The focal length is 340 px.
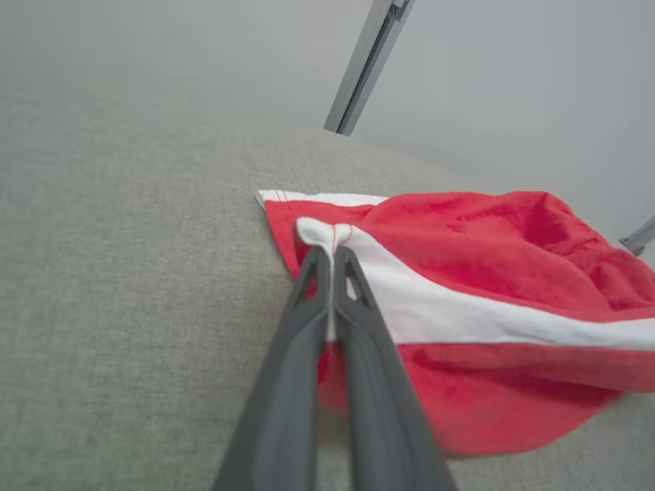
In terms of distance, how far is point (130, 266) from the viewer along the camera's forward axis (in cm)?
16.1

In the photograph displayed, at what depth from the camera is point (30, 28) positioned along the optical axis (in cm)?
49.2

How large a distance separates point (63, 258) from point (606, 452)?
0.309m

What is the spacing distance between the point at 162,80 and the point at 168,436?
609mm

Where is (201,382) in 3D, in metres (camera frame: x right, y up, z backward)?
(-0.050, -0.055, -0.139)

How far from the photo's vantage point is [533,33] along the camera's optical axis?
1.945 feet

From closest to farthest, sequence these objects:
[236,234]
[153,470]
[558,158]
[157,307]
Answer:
[153,470] < [157,307] < [236,234] < [558,158]

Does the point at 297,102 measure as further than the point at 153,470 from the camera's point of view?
Yes

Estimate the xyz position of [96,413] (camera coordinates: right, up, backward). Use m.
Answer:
(-0.081, -0.059, -0.120)

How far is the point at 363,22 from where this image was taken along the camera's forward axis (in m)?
0.551

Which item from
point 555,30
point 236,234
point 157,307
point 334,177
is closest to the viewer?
point 157,307

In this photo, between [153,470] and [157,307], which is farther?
[157,307]

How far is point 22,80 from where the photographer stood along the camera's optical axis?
0.237 metres

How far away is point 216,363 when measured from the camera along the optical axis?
0.476ft

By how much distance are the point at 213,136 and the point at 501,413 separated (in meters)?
0.271

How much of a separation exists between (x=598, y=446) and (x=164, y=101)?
0.396 metres

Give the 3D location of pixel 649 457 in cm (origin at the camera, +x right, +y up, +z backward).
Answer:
(20.4, -13.6, -19.9)

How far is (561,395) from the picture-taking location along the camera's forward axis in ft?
0.650

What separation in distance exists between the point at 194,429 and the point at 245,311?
0.054 m

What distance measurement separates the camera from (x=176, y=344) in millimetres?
144

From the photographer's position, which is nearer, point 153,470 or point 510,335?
point 153,470

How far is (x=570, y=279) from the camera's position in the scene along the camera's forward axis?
205 mm

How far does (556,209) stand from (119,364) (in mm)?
337
